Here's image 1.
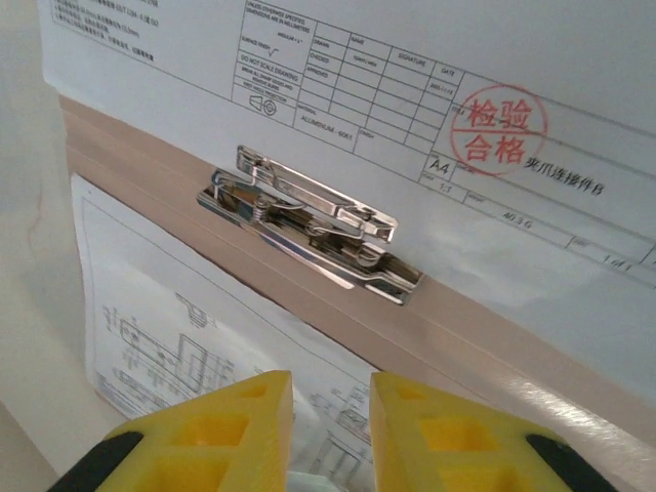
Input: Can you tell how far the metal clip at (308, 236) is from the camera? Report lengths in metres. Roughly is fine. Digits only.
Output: 0.16
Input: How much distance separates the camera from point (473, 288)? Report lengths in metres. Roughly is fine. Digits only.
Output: 0.14
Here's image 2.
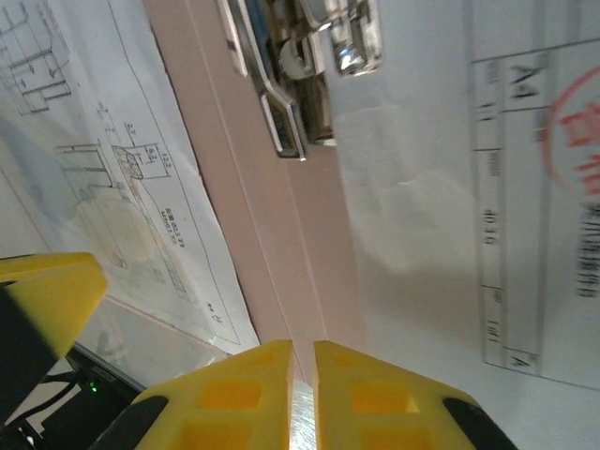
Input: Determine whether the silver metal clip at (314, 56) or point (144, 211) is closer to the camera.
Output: silver metal clip at (314, 56)
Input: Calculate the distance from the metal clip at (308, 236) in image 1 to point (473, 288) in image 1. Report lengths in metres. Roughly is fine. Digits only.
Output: 0.07
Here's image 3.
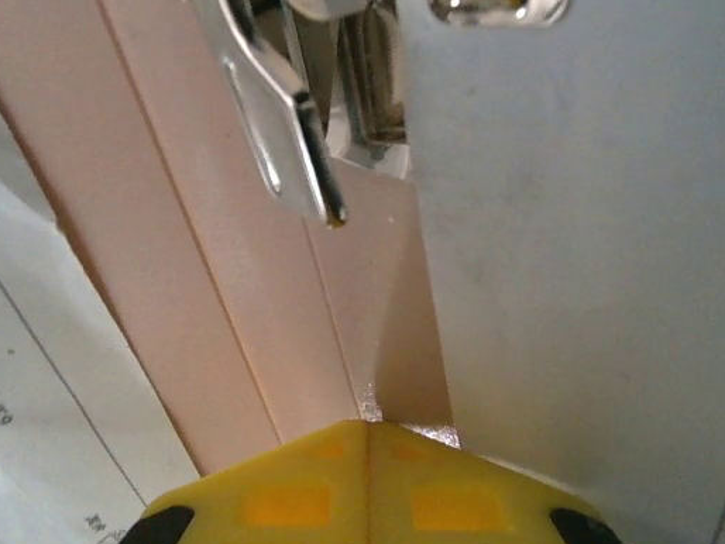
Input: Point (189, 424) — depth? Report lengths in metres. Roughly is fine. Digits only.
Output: 0.12
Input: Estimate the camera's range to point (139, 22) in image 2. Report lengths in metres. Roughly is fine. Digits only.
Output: 0.11
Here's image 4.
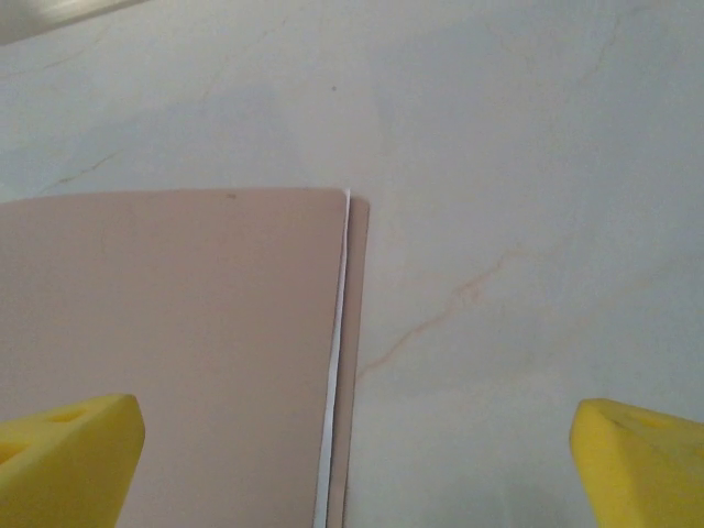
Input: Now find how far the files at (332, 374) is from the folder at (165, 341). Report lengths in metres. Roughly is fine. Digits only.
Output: 0.09
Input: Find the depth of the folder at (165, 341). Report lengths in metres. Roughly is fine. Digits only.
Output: 0.21
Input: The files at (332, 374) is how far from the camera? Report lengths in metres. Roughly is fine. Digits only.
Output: 0.19
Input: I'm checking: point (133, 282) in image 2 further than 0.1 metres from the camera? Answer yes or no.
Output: yes
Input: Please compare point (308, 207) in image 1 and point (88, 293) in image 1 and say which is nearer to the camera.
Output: point (308, 207) in image 1
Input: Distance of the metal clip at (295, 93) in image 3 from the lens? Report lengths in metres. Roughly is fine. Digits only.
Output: 0.05
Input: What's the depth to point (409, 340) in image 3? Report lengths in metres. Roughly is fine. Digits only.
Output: 0.08
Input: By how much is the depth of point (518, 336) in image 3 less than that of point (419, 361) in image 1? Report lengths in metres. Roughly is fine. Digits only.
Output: 0.10
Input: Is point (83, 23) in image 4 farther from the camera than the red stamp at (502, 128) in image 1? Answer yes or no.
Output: yes
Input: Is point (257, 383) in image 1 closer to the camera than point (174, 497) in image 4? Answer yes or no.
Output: yes
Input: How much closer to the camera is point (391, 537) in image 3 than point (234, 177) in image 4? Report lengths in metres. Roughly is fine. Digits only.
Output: 0.20
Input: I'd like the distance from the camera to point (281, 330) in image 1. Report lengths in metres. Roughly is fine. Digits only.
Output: 0.20
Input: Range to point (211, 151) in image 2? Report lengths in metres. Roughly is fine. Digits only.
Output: 0.12
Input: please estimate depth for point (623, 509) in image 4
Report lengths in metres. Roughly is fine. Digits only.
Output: 0.08
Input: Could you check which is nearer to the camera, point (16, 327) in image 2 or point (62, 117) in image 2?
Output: point (16, 327) in image 2
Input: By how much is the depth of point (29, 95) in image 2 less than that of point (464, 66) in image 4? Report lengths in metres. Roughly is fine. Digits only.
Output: 0.10
